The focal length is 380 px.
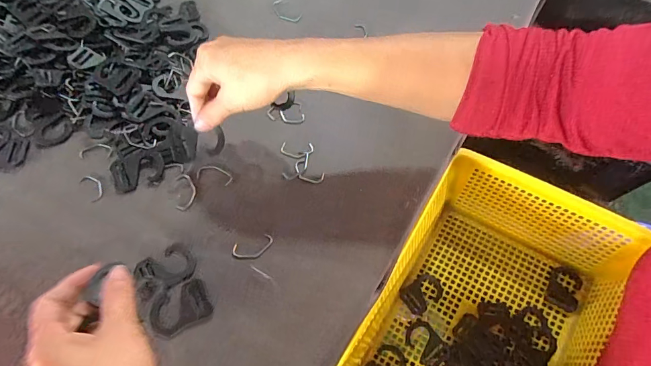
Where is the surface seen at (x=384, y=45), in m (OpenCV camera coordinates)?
(0.046, -0.108, 0.297)

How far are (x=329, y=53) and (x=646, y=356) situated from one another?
0.270 metres

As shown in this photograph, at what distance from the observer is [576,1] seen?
2.248 feet

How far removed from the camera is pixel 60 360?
0.216 m

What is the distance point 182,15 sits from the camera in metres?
0.477

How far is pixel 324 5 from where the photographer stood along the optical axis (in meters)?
0.547

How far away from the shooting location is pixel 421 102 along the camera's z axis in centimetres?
30.9

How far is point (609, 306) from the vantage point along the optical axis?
1.283 ft

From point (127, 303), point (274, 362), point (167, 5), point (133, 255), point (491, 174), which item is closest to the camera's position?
point (127, 303)

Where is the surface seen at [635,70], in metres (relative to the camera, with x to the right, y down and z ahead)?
(0.204, -0.074, 0.247)

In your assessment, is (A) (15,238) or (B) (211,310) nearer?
(B) (211,310)

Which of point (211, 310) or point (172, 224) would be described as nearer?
point (211, 310)

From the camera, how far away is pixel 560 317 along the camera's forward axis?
437 mm

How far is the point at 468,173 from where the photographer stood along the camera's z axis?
447mm

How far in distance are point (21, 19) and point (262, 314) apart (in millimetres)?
436

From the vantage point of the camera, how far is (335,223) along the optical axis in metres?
0.362

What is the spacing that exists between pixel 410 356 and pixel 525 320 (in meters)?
0.142

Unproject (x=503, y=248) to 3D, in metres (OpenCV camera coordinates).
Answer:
(0.226, 0.083, 0.479)

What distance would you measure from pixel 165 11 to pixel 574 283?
0.611 metres

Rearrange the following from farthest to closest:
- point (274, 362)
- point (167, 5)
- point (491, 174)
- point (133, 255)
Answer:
1. point (167, 5)
2. point (491, 174)
3. point (133, 255)
4. point (274, 362)

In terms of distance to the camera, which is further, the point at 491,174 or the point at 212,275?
the point at 491,174

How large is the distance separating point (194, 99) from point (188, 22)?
0.189 metres

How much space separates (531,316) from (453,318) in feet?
0.293
